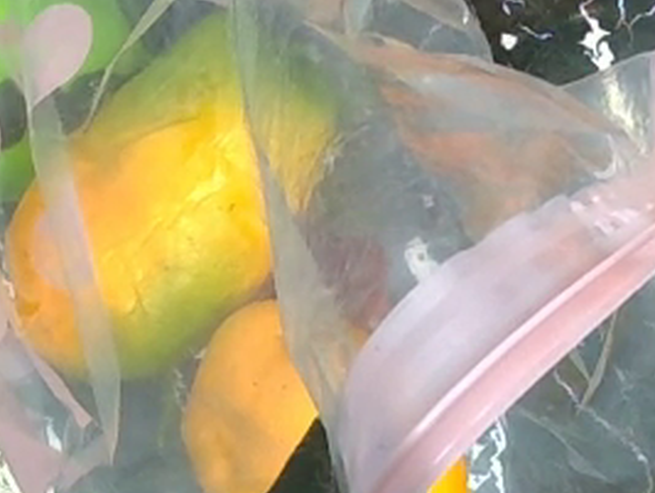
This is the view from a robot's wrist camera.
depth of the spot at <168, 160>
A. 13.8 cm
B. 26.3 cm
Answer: B
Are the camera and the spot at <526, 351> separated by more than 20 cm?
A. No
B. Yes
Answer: A
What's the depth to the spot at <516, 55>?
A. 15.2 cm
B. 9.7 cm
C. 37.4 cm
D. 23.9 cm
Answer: C
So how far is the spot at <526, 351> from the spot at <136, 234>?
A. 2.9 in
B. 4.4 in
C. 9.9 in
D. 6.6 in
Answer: D
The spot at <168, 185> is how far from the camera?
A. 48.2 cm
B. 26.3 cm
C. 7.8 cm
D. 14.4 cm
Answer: B
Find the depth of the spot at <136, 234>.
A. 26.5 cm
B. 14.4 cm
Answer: A
